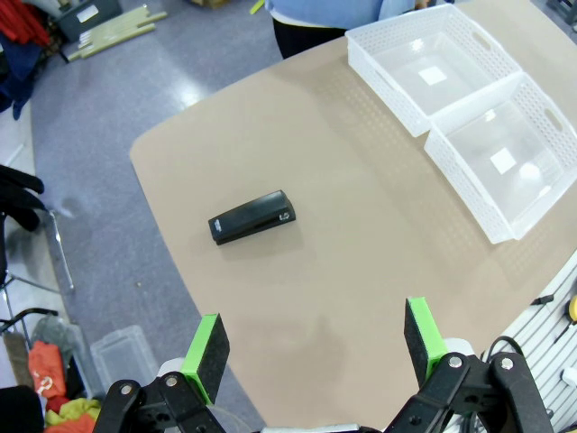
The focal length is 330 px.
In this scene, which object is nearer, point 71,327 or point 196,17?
point 71,327

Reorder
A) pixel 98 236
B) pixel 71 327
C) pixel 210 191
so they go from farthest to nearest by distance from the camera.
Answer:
pixel 98 236 > pixel 71 327 > pixel 210 191

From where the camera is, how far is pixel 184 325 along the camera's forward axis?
1310mm

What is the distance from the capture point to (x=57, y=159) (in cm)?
162.0

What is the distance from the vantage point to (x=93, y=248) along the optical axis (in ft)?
4.707

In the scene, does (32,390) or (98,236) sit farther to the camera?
(98,236)

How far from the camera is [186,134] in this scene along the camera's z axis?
20.69 inches

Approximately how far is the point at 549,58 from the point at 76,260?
205.5cm

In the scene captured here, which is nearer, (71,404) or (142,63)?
(71,404)

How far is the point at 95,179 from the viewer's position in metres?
1.558

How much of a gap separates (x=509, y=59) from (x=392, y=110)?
28.3 centimetres

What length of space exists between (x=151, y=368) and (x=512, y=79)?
157.4 cm

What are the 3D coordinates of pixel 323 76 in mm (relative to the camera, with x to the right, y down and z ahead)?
(61, -263, 551)

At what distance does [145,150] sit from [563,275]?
35.57 inches

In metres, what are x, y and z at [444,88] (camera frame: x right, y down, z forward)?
(0.292, -0.250, 0.533)

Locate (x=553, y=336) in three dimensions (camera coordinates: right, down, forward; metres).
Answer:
(0.571, 0.250, 0.509)

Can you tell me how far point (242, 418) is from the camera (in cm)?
116.0

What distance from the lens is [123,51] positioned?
73.16 inches

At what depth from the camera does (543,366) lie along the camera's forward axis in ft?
1.617

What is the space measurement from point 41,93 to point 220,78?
4.905ft

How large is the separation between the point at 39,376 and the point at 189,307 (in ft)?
2.663

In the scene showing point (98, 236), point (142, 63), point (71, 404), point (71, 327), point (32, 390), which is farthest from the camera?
point (142, 63)

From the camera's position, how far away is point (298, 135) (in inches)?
20.22
